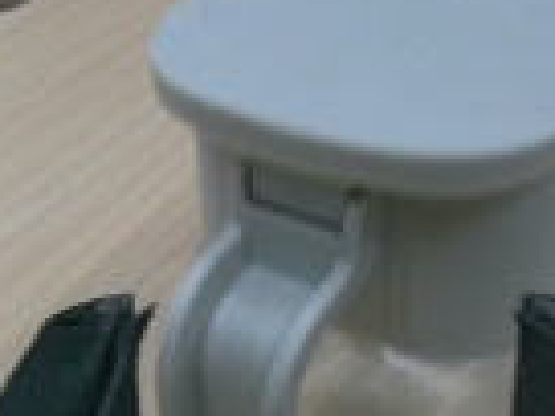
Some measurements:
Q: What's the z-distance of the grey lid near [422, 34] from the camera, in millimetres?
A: ~147mm
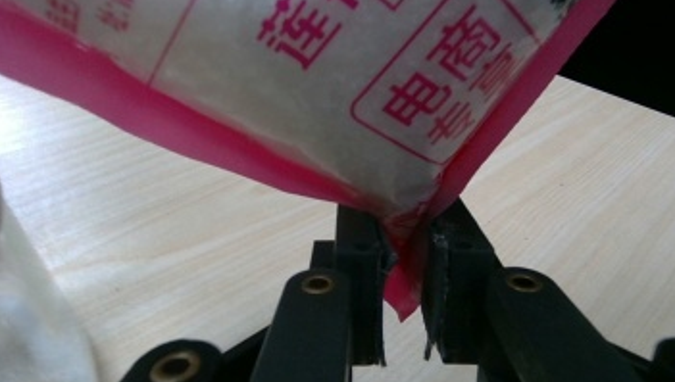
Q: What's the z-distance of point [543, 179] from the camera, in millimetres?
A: ~220mm
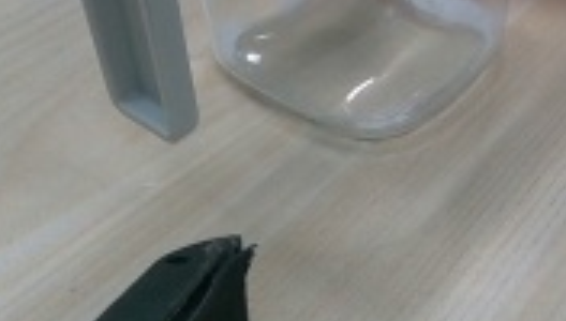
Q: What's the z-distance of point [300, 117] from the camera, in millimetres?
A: ~196mm
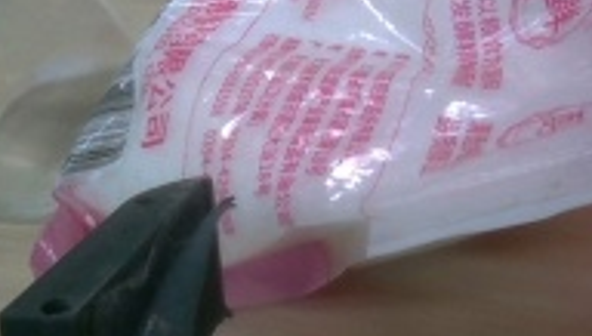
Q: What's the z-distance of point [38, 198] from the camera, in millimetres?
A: ~216mm
